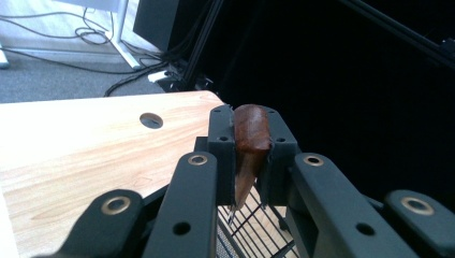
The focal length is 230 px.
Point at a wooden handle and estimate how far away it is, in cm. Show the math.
Pixel: (251, 132)
Edge pixels: (236, 157), (265, 156)
Apparent span = √((265 - 236)² + (157 - 156)²) = 29 px
Actual span ≈ 1.1 cm
Depth = focal length · actual span / apparent span = 230 · 1.1 / 29 = 8.7 cm
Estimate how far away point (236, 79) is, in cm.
156.1
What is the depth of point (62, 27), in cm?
179.4
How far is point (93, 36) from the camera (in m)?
1.899
